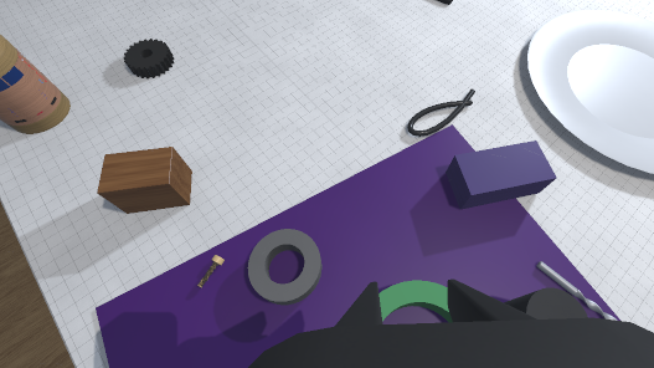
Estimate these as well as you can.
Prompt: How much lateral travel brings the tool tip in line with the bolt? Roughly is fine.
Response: Roughly 14 cm left.

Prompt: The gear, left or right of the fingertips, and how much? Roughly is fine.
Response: About 26 cm left.

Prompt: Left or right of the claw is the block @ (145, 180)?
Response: That's left.

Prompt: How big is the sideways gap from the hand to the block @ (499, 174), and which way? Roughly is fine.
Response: Probably 11 cm right.

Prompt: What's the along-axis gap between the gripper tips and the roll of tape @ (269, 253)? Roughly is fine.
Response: Something like 16 cm.

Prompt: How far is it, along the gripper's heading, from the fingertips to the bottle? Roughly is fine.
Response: 20 cm or so.

